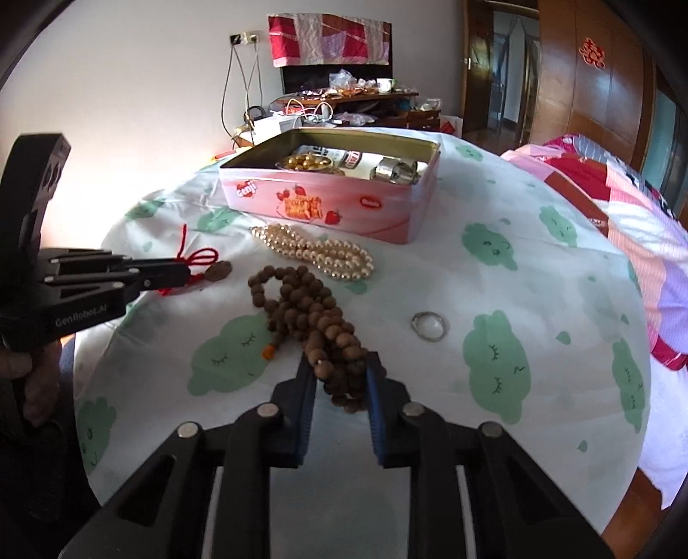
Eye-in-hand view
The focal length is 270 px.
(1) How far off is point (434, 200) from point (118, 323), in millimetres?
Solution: ~298 millimetres
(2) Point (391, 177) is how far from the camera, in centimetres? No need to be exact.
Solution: ~22 centimetres
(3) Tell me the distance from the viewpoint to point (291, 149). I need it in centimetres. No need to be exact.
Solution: ~32 centimetres
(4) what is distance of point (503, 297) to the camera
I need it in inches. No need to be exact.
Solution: ~6 inches
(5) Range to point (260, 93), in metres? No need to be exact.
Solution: ~1.16 metres
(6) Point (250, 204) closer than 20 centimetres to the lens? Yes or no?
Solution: no
